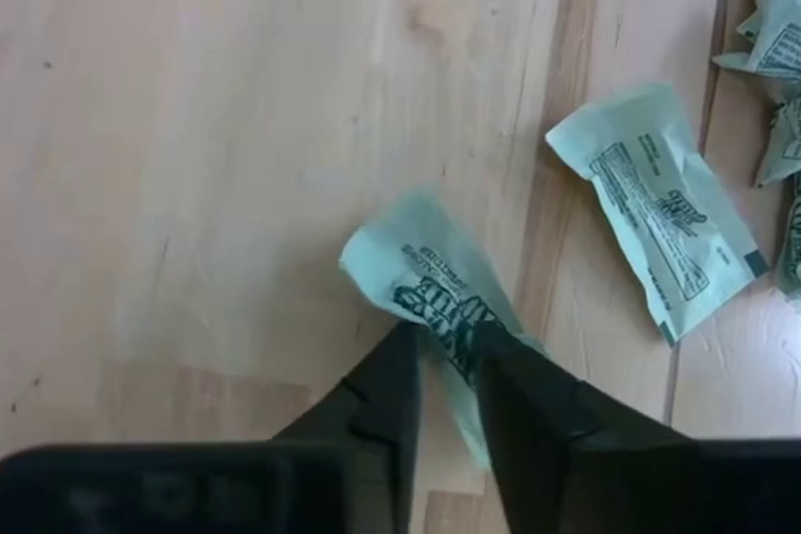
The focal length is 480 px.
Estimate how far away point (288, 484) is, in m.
0.03
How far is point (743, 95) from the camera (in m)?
0.13
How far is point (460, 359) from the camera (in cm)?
10.3
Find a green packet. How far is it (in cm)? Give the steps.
Position in the image: (623, 140)
Edge pixels: (603, 103), (722, 303)
Span in pixels = sqrt((722 - 603)^2 + (303 - 103)^2) = 233 px
True span ≈ 5.8 cm
Distance = focal length * true span / span in pixels = 480 * 5.8 / 233 = 11.9 cm
